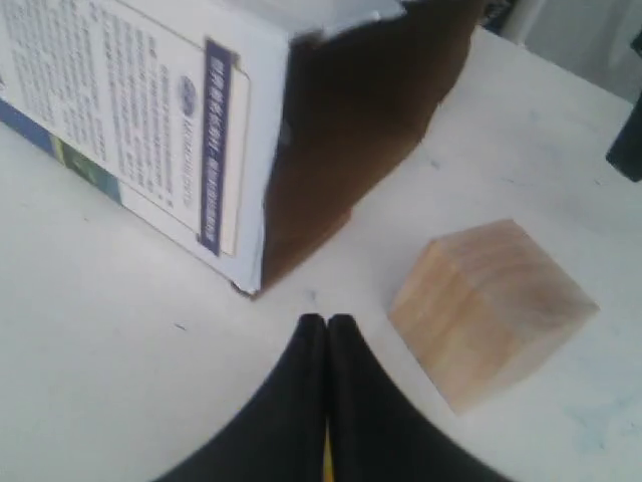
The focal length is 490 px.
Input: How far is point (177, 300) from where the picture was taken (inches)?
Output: 9.6 inches.
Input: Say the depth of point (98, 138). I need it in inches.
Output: 9.8 inches.
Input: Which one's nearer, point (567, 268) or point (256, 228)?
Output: Point (256, 228).
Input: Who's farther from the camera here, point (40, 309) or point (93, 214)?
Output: Point (93, 214).
